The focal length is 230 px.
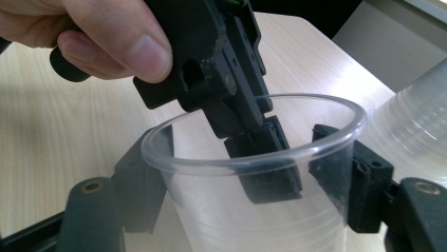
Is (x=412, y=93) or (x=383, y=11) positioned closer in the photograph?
(x=412, y=93)

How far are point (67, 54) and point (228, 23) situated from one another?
7.5cm

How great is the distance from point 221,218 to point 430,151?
149 millimetres

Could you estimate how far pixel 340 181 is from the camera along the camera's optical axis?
0.068 metres

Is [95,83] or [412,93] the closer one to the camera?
[412,93]

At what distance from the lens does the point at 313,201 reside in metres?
0.066

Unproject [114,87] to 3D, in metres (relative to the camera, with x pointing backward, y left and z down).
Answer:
(-0.241, 0.115, -0.040)

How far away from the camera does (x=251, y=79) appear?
4.67 inches

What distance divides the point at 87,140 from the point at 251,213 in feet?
0.584

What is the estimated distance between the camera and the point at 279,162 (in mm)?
58

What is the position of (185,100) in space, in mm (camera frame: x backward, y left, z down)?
(-84, 14, -9)

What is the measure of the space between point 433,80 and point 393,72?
1489 millimetres

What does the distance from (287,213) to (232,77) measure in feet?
0.163

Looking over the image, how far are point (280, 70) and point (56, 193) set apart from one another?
327 mm

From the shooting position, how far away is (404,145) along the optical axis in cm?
15.0

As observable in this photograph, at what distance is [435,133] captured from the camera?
13.8 cm

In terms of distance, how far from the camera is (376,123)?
16.6 cm

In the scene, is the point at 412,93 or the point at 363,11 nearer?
the point at 412,93

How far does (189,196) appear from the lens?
2.73 inches

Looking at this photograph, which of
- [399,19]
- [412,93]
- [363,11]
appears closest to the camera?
[412,93]

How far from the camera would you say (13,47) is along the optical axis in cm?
23.6

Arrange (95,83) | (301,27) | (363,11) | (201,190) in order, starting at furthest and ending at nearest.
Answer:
1. (363,11)
2. (301,27)
3. (95,83)
4. (201,190)

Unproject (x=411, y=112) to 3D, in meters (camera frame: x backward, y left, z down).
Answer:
(-0.147, -0.121, -0.009)
